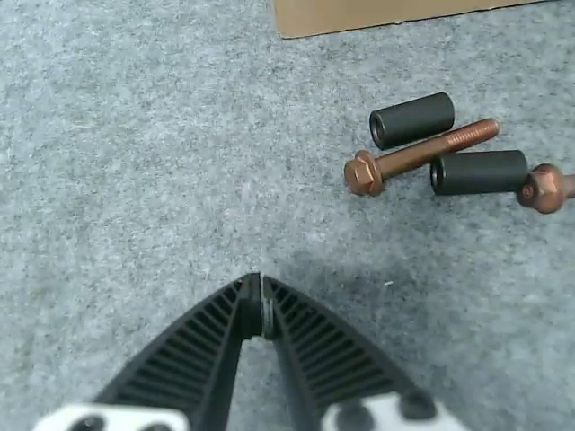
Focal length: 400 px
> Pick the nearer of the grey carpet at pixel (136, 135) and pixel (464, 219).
pixel (464, 219)
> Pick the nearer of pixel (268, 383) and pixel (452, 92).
pixel (268, 383)
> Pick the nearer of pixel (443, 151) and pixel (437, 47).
pixel (443, 151)
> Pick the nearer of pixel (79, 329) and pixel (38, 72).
pixel (79, 329)
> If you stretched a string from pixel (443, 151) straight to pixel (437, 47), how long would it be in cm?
7.4
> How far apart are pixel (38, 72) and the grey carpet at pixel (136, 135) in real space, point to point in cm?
8.2
